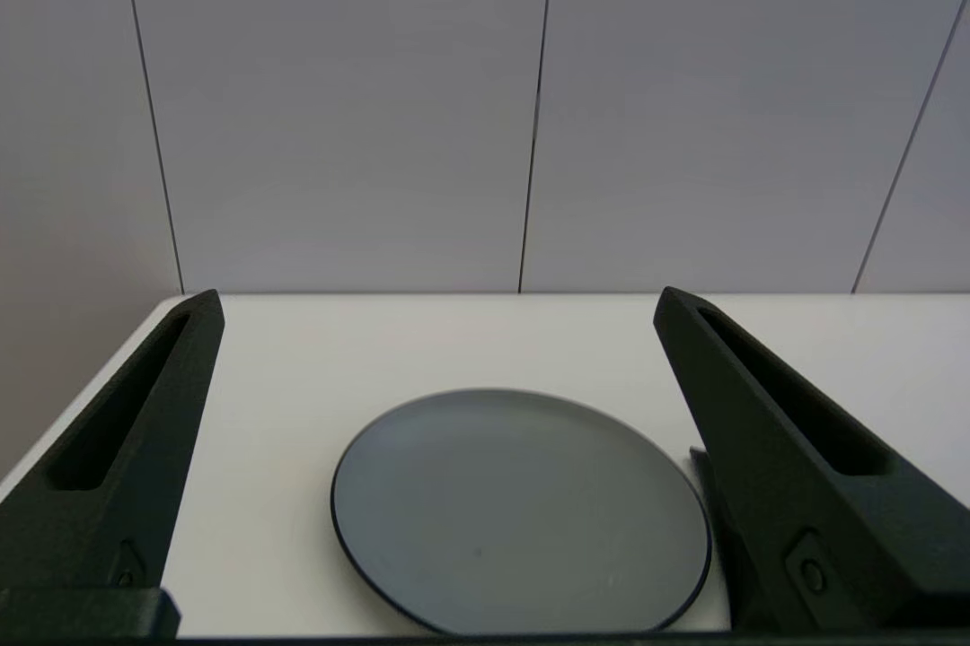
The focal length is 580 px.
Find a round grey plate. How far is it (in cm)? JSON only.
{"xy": [521, 519], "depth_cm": 36.2}
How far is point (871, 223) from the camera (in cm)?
66.3
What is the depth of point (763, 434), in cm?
8.6
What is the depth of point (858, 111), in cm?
60.3
